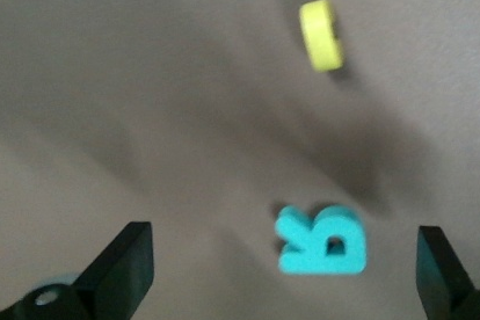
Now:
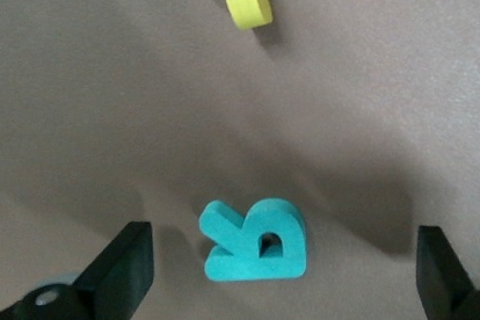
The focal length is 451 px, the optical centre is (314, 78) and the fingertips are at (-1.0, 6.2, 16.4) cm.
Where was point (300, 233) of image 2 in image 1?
[361, 237]
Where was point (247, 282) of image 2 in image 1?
[314, 275]
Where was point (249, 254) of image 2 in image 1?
[317, 252]
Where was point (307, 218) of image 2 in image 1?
[367, 223]
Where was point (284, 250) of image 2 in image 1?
[346, 250]
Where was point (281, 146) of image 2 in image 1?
[347, 163]
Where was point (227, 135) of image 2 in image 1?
[303, 152]
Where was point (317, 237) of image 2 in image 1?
[376, 240]
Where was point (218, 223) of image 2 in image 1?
[290, 225]
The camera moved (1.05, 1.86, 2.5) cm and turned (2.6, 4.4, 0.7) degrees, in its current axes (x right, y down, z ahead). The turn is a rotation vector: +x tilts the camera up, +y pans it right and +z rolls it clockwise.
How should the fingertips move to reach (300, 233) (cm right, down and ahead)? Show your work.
Match in image 1: (361, 237)
Lens distortion: small
Without the rotation = (361, 237) rotated by (-2.6, -4.4, -0.7) degrees = (329, 259)
Shift in x = 329 - 300 = 29 px
Pixels from centre = 329 - 314 = 15 px
Depth = (focal length × move right - pixels from centre × move ahead) / shift = (451 × 1.05 - 15 × 2.5) / 29 = (473.55 - 37.5) / 29 = 436.05 / 29 = 15.0 cm
Right of the camera = (x - centre x) × depth / focal length = (300 - 314) × 15.0 / 451 = -0.5 cm
Down from the camera = (y - centre y) × depth / focal length = (233 - 78) × 15.0 / 451 = 5.2 cm
From the fingertips = (right, down, depth) - fingertips = (-0.5, 5.2, 15.0) - (-1.0, 6.2, 16.4) = (0.5, -1.0, -1.4) cm
Would closing now pinch that exact spot? maybe
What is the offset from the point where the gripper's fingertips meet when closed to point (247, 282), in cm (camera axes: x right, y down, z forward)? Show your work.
Match in image 1: (314, 275)
Lens distortion: small
Without the rotation = (314, 275) rotated by (-2.6, -4.4, -0.7) degrees = (282, 301)
Shift in x = 282 - 247 = 35 px
Pixels from centre = 282 - 314 = -32 px
Depth = (focal length × move right - pixels from centre × move ahead) / shift = (451 × 1.05 - (-32) × 2.5) / 35 = (473.55 - (-80)) / 35 = 553.55 / 35 = 15.8 cm
Right of the camera = (x - centre x) × depth / focal length = (247 - 314) × 15.8 / 451 = -2.3 cm
Down from the camera = (y - centre y) × depth / focal length = (282 - 78) × 15.8 / 451 = 7.1 cm
From the fingertips = (right, down, depth) - fingertips = (-2.3, 7.1, 15.8) - (-1.0, 6.2, 16.4) = (-1.3, 0.9, -0.6) cm
Would closing now pinch that exact spot? yes
